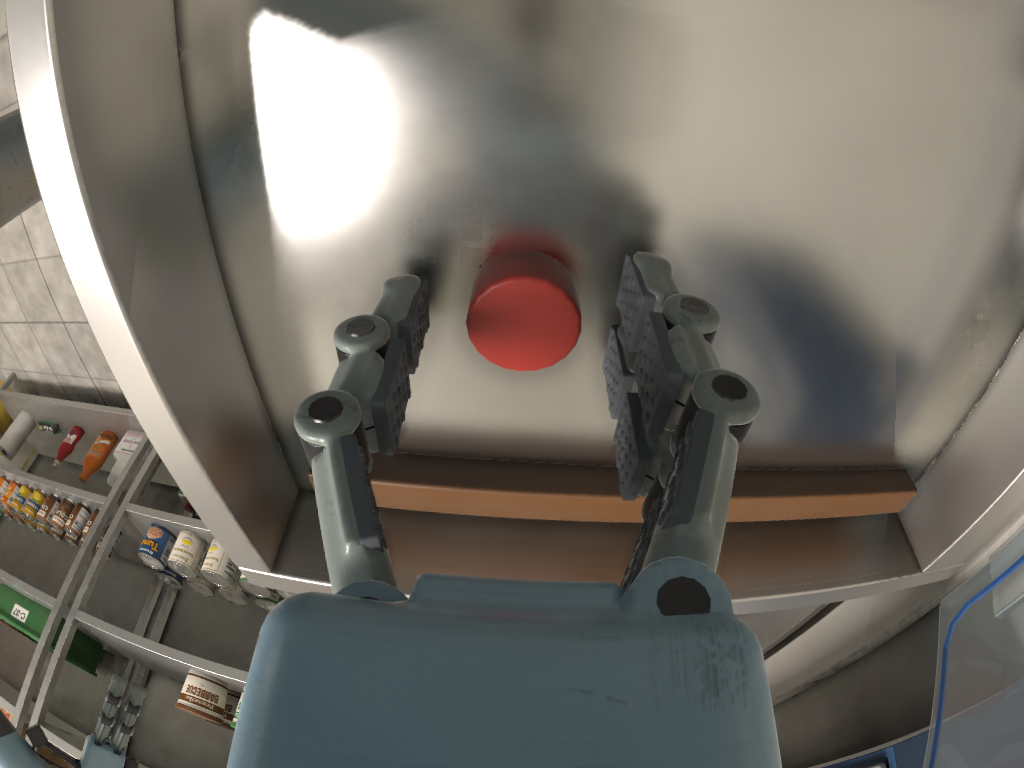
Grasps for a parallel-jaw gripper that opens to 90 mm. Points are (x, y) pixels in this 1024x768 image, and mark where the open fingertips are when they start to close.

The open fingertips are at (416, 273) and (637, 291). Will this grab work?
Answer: Yes

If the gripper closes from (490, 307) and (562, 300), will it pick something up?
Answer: No

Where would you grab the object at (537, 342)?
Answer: [[437, 301], [613, 306]]

